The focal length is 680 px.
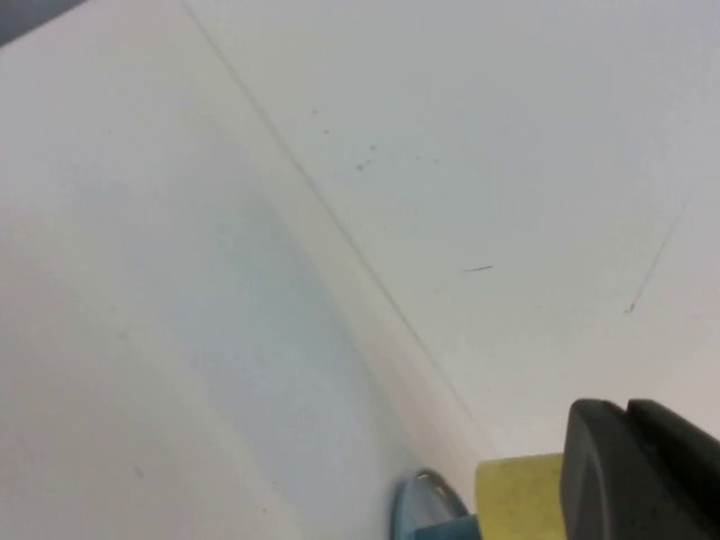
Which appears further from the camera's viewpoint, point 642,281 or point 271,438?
point 642,281

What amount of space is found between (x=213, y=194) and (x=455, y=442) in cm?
30.6

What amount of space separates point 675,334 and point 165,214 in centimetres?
36.9

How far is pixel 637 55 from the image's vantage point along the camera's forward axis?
0.427 metres

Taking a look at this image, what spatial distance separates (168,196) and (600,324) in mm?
327

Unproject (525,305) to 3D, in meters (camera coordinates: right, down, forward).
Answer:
(0.125, 0.015, 0.505)

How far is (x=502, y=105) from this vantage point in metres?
0.452

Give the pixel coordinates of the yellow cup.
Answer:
[518,495]

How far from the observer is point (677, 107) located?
0.435m

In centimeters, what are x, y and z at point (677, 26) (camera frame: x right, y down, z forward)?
(19.4, -15.7, 41.5)

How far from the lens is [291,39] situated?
0.454 meters

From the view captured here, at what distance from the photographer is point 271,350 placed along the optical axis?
1.197 ft

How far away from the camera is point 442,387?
21.50 inches

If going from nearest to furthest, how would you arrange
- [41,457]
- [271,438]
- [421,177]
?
[41,457] < [271,438] < [421,177]

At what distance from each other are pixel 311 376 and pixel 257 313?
0.184 ft

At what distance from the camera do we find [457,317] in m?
0.519

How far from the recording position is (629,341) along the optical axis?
0.502 m
